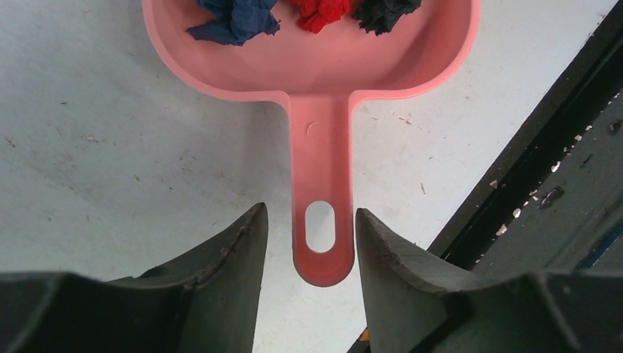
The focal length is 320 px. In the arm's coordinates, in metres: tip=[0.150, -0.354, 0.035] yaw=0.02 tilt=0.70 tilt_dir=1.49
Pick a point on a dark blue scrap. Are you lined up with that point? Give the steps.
Dark blue scrap: pixel (245, 20)
Going straight down, the gripper lands at: (309, 215)
Error right in the picture ≈ -0.026 m
Error up in the picture ≈ 0.088 m
Picture right, in the arm's axes = (cos(yaw), sin(yaw)) = (cos(0.02), sin(0.02)) = (1.000, 0.020)
Picture up, in the arm's axes = (-sin(yaw), cos(yaw)) = (-0.020, 1.000)
Move = error right × picture right + error up × picture up = -0.026 × (1.000, 0.020) + 0.088 × (-0.020, 1.000) = (-0.028, 0.087) m
Target = tip + move = (0.150, -0.354) + (-0.028, 0.087) = (0.122, -0.267) m
Length of the move = √((-0.028)² + 0.087²) = 0.091 m
Lined up (within 0.02 m)? 0.091 ≥ 0.02, so no
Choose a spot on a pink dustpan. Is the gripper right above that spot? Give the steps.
Pink dustpan: pixel (317, 73)
Going straight down, the gripper lands at: (309, 215)
Error right in the picture ≈ 0.006 m
Error up in the picture ≈ 0.067 m
Picture right, in the arm's axes = (cos(yaw), sin(yaw)) = (cos(0.02), sin(0.02)) = (1.000, 0.020)
Picture up, in the arm's axes = (-sin(yaw), cos(yaw)) = (-0.020, 1.000)
Move = error right × picture right + error up × picture up = 0.006 × (1.000, 0.020) + 0.067 × (-0.020, 1.000) = (0.005, 0.067) m
Target = tip + move = (0.150, -0.354) + (0.005, 0.067) = (0.155, -0.287) m
Length of the move = √(0.005² + 0.067²) = 0.067 m
Lined up (within 0.02 m)? 0.067 ≥ 0.02, so no
